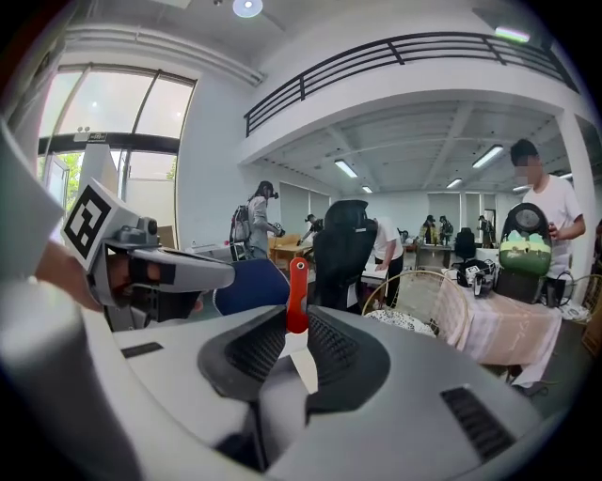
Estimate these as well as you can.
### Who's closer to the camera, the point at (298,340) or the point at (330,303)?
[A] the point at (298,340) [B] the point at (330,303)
[A]

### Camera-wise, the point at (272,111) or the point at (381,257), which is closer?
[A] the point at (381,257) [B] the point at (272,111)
[A]

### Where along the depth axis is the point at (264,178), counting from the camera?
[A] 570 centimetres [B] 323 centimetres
[B]

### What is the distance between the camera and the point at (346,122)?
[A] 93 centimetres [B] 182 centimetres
[B]

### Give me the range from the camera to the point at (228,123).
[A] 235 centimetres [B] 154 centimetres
[A]

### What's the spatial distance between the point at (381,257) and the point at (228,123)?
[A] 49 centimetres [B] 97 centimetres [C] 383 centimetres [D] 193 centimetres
[C]

